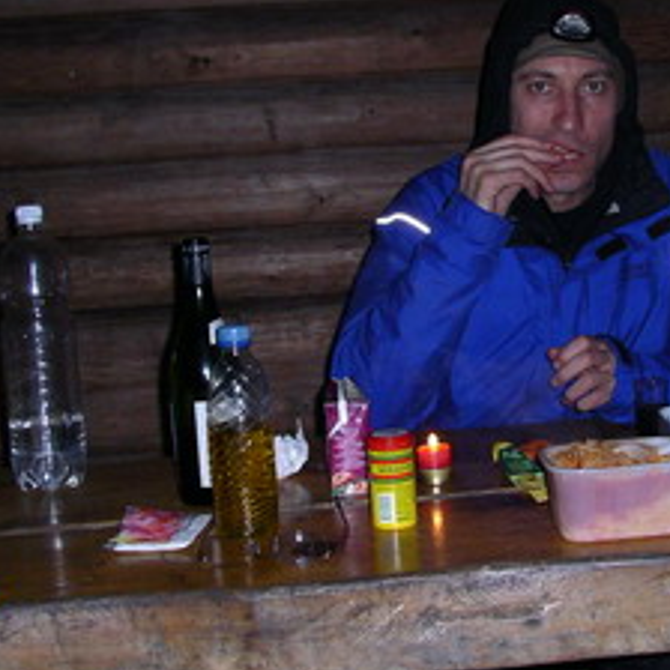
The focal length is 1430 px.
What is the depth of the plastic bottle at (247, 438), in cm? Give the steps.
Opposite edges: (234, 322), (248, 550)
Actual span ≈ 21.6 cm
Span in the image = √((248 - 234)² + (550 - 322)²) = 228 px
Depth = focal length × actual span / span in the image = 1430 × 21.6 / 228 = 135.5 cm
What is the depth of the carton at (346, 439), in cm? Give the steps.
Opposite edges: (344, 378), (348, 498)
Actual span ≈ 13.0 cm
Span in the image = √((348 - 344)² + (498 - 378)²) = 120 px
Depth = focal length × actual span / span in the image = 1430 × 13.0 / 120 = 154.9 cm
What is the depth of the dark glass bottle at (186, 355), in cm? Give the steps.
Opposite edges: (198, 236), (183, 501)
Actual span ≈ 28.4 cm
Span in the image = √((198 - 183)² + (501 - 236)²) = 265 px
Depth = focal length × actual span / span in the image = 1430 × 28.4 / 265 = 153.3 cm
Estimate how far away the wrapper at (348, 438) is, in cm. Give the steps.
Opposite edges: (343, 378), (350, 498)
Actual span ≈ 13.0 cm
Span in the image = √((350 - 343)² + (498 - 378)²) = 120 px
Depth = focal length × actual span / span in the image = 1430 × 13.0 / 120 = 154.9 cm
